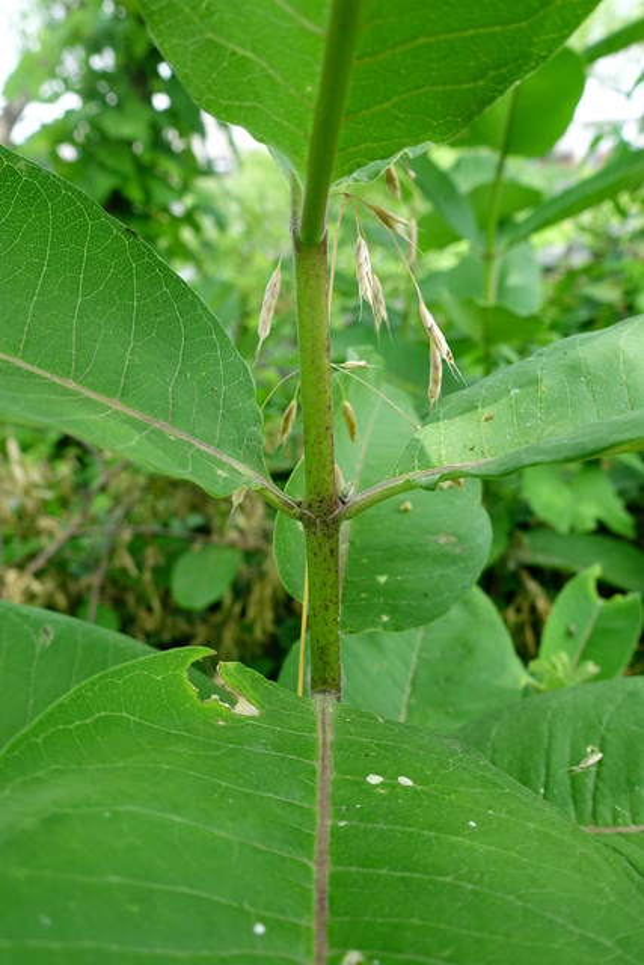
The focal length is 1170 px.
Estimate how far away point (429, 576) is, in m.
0.338
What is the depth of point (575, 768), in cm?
31.3
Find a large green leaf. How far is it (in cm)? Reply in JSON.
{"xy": [392, 533], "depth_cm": 35.4}
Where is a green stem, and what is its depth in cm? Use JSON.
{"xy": [320, 468], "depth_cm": 28.4}
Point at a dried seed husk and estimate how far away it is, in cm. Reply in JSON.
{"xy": [269, 306], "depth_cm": 30.4}
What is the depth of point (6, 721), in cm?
31.3
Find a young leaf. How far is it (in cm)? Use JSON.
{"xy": [531, 109], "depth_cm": 56.6}
